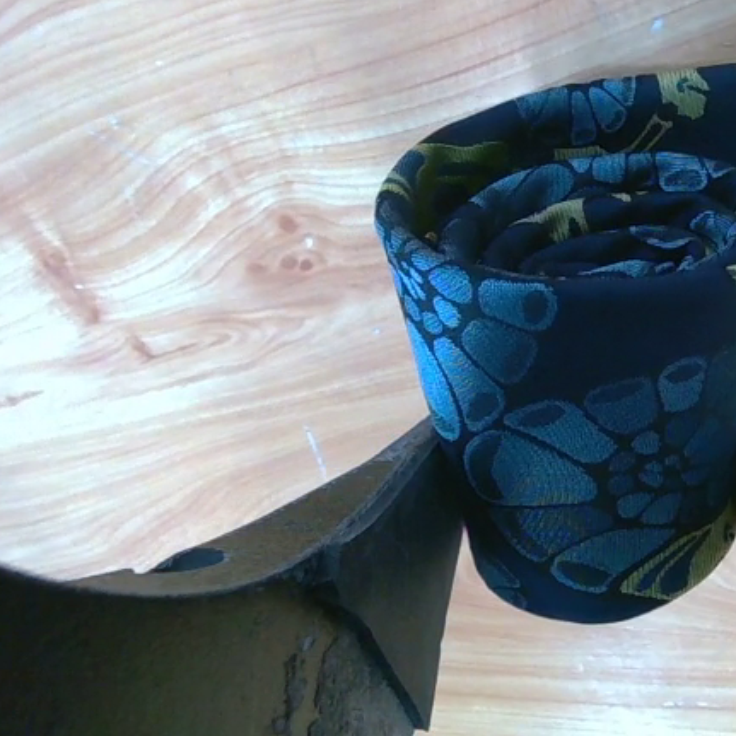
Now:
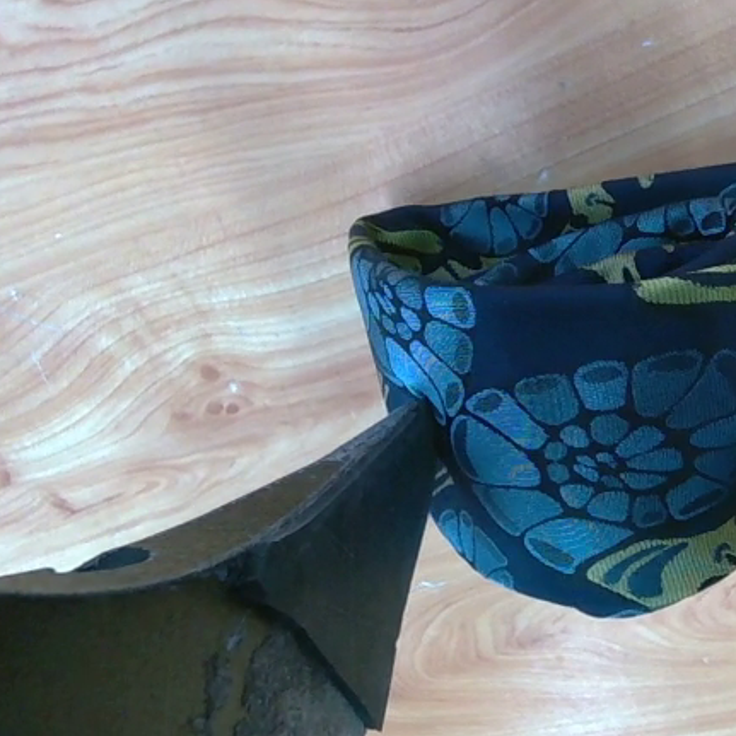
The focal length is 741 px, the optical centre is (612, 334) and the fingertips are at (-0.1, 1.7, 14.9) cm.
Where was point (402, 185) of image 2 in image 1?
[502, 28]
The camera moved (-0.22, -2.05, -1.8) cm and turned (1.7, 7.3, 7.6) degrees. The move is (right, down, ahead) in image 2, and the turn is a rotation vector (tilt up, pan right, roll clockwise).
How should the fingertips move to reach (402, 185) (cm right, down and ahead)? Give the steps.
Match in image 1: (502, 28)
Lens distortion: small
Without the rotation = (502, 28) rotated by (-1.7, -7.3, -7.6) degrees = (366, 68)
Parallax in y = 68 - 185 = -117 px
Pixels from centre = 68 - 334 = -266 px
Depth = (focal length × move down - pixels from centre × move ahead) / parallax = (741 × (-2.05) - (-266) × (-1.8)) / (-117) = (-1519.05 - 478.8) / (-117) = -1997.85 / (-117) = 17.1 cm
Right of the camera = (x - centre x) × depth / focal length = (402 - 612) × 17.1 / 741 = -4.8 cm
Down from the camera = (y - centre y) × depth / focal length = (185 - 334) × 17.1 / 741 = -3.4 cm
Offset = (right, down, depth) - fingertips = (-4.8, -3.4, 17.1) - (-0.1, 1.7, 14.9) = (-4.7, -5.1, 2.2) cm
If I closed now, would that point be between the fingertips? no
